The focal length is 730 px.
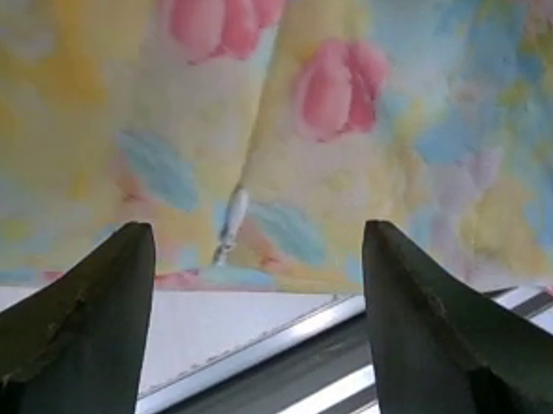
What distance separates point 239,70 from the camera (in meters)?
0.20

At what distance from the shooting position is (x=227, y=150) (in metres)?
0.20

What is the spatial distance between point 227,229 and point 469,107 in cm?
9.2

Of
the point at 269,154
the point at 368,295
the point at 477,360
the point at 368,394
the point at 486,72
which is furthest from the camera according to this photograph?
the point at 368,394

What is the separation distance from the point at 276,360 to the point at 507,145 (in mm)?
110

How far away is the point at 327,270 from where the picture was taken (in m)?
0.24

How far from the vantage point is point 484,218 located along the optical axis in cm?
26.2

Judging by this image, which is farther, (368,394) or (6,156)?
(368,394)

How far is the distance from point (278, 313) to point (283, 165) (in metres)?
0.05

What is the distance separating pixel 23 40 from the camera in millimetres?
166

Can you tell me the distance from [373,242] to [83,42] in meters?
0.09

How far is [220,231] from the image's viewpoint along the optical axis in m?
0.21

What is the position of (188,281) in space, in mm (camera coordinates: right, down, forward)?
(-26, 21, 214)

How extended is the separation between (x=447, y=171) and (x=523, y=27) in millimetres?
55

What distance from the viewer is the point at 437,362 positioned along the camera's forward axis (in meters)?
0.09

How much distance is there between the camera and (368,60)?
215 mm

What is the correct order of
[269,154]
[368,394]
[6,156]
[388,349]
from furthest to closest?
[368,394] → [269,154] → [6,156] → [388,349]

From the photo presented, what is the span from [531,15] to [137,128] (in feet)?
0.46

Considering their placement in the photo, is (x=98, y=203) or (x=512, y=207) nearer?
(x=98, y=203)

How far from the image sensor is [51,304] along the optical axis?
0.10 metres

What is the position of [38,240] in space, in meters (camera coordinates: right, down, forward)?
(-0.062, 0.008, 0.187)

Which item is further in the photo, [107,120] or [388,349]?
[107,120]

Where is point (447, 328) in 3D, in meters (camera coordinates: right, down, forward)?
(0.021, 0.015, 0.093)
